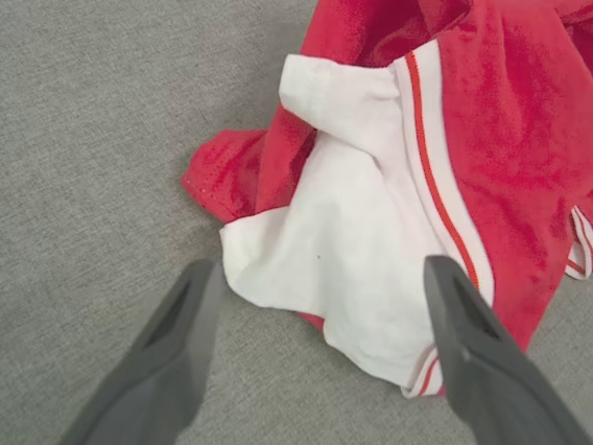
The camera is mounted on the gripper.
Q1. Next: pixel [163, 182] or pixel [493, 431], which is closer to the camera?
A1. Pixel [493, 431], it seems.

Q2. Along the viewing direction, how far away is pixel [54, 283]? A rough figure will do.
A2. Somewhere near 8 inches.

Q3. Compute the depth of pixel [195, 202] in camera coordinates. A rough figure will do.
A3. Pixel [195, 202] sits about 9 inches away.

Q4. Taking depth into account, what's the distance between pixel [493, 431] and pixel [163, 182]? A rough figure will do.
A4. 8 inches or so.

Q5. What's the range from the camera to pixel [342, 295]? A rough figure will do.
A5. It's about 8 inches away.

